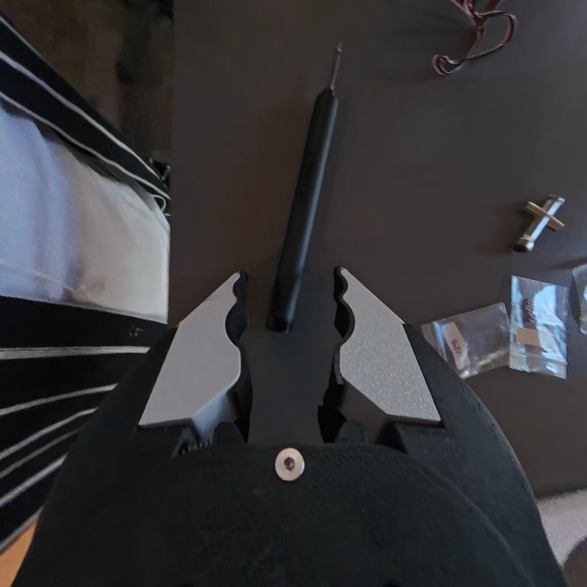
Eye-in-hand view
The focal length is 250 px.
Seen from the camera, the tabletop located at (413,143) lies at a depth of 17.4 centimeters.
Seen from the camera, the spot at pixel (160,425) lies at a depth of 6.1 centimeters.
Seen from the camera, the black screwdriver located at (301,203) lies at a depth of 15.4 centimeters.
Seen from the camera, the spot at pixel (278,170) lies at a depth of 16.7 centimeters.
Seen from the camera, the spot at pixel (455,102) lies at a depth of 17.8 centimeters.
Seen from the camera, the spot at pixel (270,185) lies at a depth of 16.6 centimeters.
